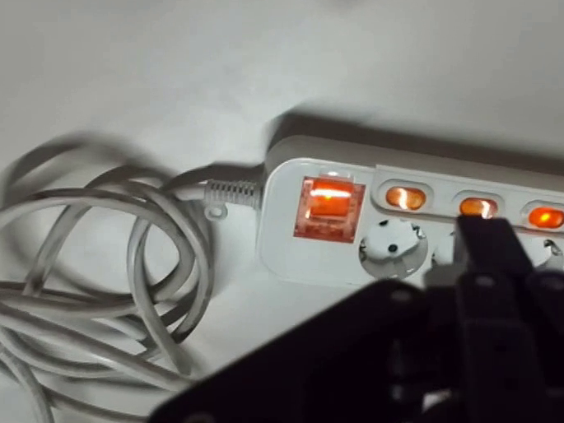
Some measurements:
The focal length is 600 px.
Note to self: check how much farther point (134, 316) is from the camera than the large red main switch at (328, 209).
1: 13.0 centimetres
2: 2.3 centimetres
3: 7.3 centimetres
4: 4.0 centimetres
3
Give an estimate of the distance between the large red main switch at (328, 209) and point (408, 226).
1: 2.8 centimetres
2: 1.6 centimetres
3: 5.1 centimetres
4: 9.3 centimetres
3
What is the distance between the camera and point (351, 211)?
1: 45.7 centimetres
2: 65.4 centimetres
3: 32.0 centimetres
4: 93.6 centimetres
3
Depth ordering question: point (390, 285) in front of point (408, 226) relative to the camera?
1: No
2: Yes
2
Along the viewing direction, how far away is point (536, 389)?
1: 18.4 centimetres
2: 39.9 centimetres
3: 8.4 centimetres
3
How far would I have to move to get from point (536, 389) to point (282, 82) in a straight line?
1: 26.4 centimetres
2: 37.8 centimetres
1
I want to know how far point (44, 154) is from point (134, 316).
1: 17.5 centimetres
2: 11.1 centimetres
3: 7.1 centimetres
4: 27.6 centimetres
2
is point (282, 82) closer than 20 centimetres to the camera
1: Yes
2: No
2
